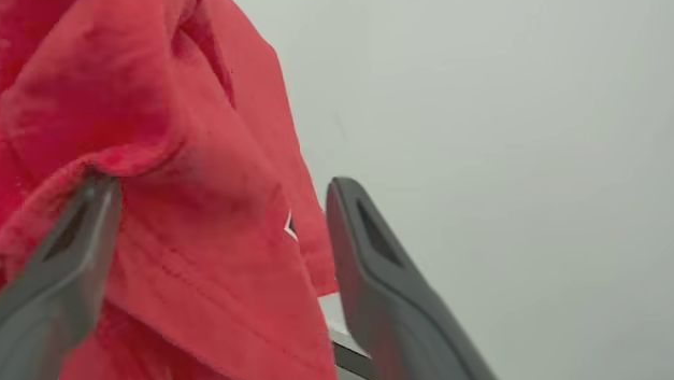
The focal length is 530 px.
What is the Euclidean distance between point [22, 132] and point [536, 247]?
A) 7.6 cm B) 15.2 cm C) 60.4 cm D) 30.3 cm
C)
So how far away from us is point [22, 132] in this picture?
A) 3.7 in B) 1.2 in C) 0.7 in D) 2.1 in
A)
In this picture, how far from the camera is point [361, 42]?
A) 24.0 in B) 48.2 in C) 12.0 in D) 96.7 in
A)
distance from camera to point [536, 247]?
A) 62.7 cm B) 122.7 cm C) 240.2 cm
A)
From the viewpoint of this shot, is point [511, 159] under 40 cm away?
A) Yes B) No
B)
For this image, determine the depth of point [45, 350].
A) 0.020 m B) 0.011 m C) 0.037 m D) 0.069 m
D)
